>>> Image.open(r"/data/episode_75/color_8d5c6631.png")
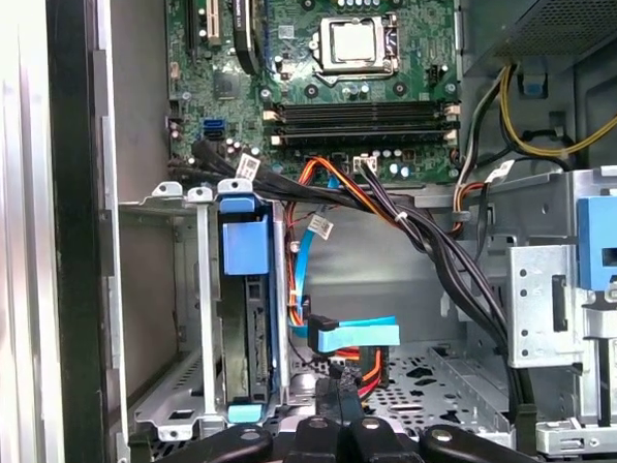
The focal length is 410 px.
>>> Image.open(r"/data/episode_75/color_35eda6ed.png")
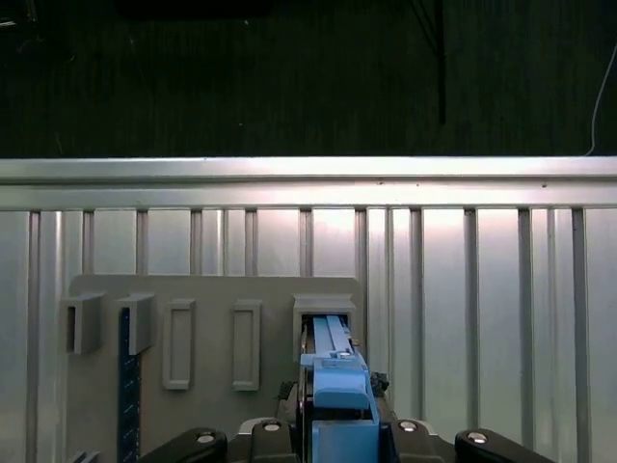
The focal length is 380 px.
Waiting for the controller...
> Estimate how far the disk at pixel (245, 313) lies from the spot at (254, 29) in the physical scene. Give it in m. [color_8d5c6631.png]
About 0.192 m.
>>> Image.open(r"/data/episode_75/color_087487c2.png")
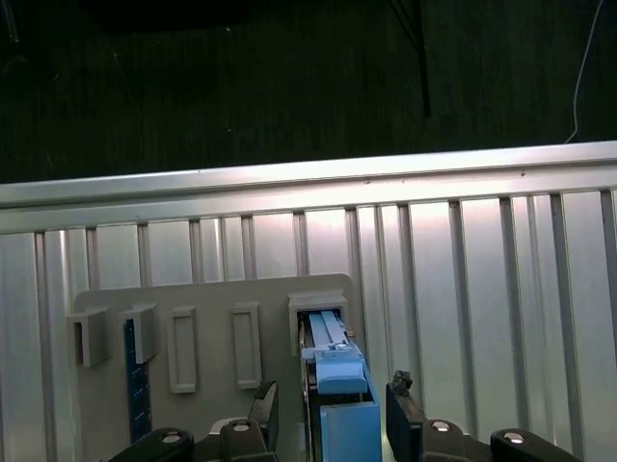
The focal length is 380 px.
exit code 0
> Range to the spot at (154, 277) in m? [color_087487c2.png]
Estimated at 0.285 m.
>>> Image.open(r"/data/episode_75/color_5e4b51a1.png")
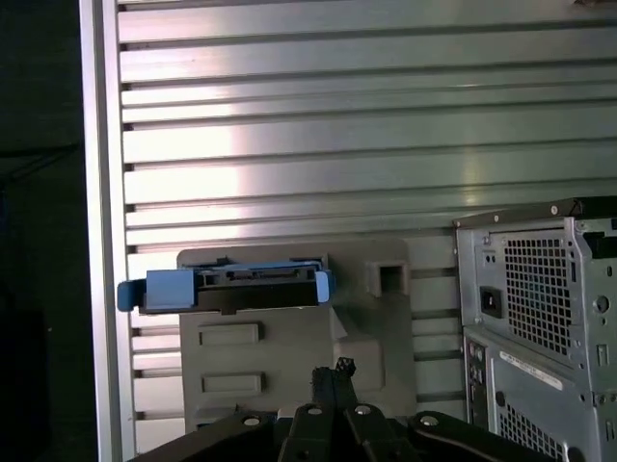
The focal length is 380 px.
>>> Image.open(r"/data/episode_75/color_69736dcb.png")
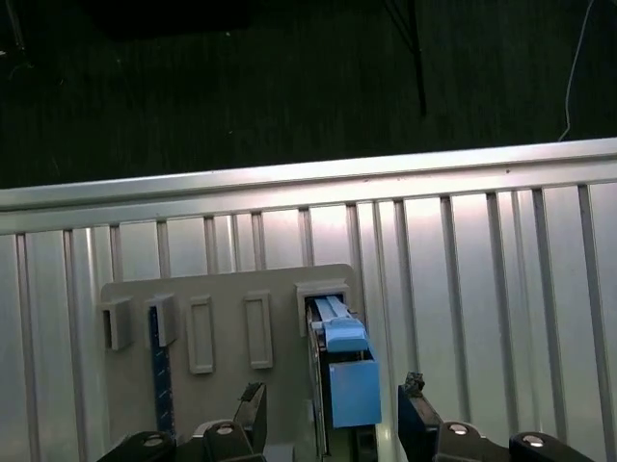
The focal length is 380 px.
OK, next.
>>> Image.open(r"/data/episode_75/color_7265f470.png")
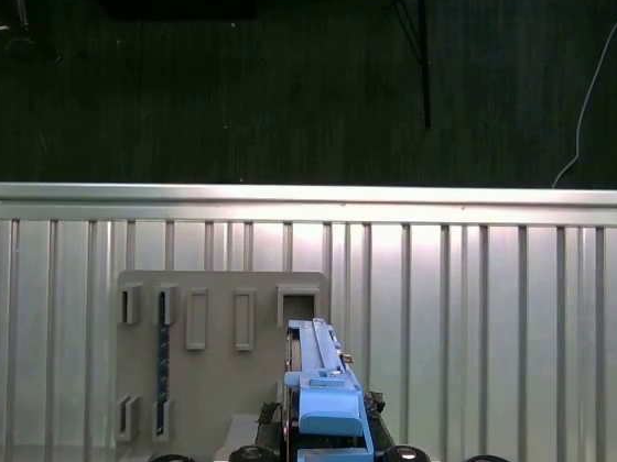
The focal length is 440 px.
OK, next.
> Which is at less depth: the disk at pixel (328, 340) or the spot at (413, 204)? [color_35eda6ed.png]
The disk at pixel (328, 340) is nearer the lens.
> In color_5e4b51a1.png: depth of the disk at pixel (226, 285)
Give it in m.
It's roughly 0.211 m from the lens.
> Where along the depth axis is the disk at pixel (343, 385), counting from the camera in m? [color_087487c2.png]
Close to 0.128 m.
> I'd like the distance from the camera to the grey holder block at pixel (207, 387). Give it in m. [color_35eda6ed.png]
About 0.262 m.
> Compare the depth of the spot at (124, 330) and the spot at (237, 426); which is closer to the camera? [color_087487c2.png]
The spot at (237, 426) is closest.
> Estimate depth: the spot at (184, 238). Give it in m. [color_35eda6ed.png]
0.275 m, roughly.
